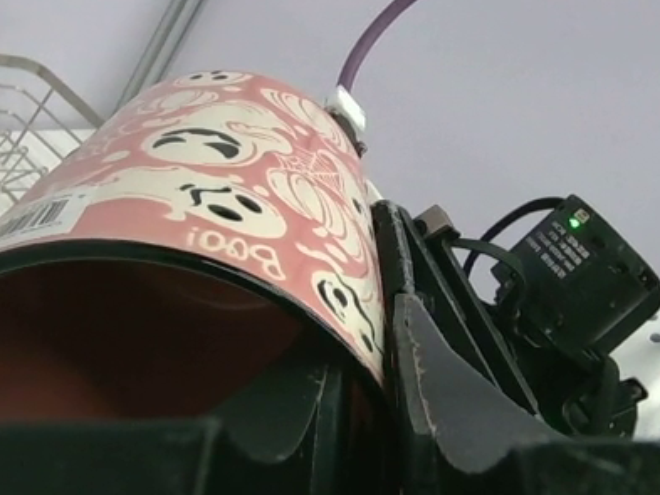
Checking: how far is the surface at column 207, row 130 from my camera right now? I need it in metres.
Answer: Around 0.134 m.
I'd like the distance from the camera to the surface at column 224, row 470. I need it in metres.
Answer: Around 0.042 m.
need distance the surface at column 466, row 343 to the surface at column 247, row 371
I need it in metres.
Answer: Around 0.079 m.
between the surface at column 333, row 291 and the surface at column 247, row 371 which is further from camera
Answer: The surface at column 247, row 371.
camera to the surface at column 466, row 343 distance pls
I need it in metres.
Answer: Around 0.209 m.
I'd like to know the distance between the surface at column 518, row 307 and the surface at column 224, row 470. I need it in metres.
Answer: Around 0.257 m.
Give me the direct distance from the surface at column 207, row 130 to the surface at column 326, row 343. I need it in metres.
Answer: Around 0.054 m.
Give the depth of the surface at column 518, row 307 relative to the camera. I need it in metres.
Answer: Around 0.282 m.
